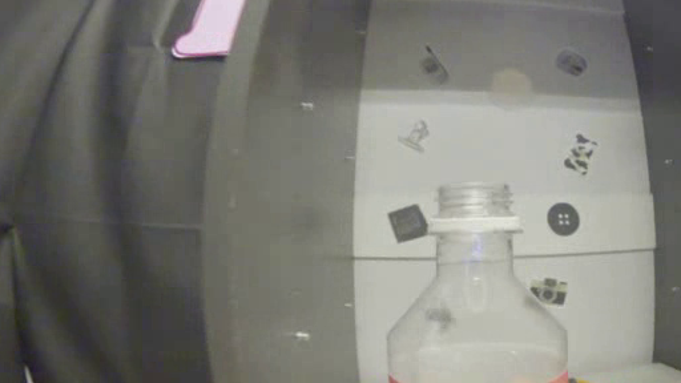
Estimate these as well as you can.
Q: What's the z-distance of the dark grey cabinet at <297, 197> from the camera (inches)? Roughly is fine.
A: 11 in
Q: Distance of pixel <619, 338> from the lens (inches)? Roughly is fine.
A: 16 in
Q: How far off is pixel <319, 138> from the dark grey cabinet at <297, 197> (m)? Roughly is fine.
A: 0.07 m
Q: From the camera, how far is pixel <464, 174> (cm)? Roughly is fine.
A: 48 cm
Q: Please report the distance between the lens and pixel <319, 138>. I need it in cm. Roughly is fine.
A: 34 cm
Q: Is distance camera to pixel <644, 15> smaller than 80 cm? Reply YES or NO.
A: YES
